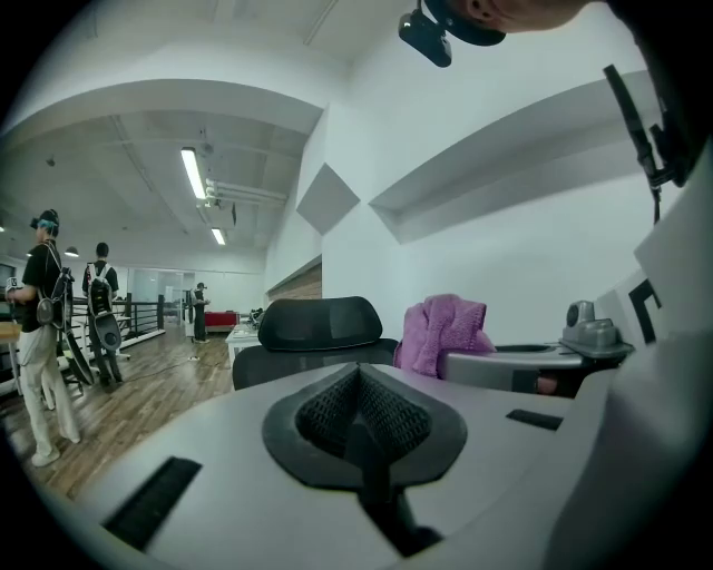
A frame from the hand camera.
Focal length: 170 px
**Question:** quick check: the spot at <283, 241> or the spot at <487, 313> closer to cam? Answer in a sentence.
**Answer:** Comparing the spot at <283, 241> and the spot at <487, 313>, the smaller distance from the camera belongs to the spot at <487, 313>.

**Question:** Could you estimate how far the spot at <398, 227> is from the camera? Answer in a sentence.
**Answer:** The spot at <398, 227> appears at a camera distance of 71 cm.

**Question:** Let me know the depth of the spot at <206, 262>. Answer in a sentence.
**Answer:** The estimated depth of the spot at <206, 262> from the camera is 406 cm.

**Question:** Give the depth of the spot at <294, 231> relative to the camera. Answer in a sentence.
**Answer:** Measured from the camera, the spot at <294, 231> is 184 cm away.

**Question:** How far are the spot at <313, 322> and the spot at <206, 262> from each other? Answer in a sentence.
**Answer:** As the crow flies, the spot at <313, 322> to the spot at <206, 262> is 564 cm.

